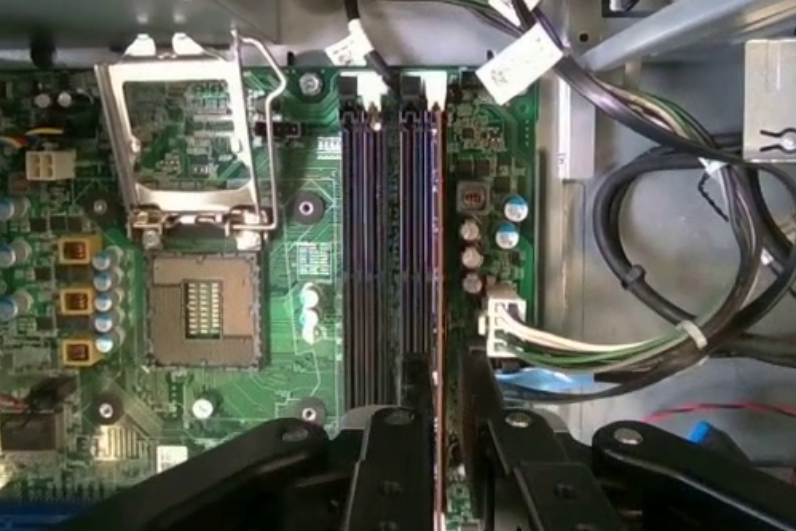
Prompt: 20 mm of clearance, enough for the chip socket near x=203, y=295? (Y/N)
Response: N.

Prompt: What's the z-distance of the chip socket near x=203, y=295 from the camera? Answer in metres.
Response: Approx. 0.226 m.

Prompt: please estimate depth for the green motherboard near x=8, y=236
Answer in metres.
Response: Approx. 0.228 m.

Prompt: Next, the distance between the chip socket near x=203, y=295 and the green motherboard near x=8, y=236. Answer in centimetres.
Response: Approx. 7.5 cm.

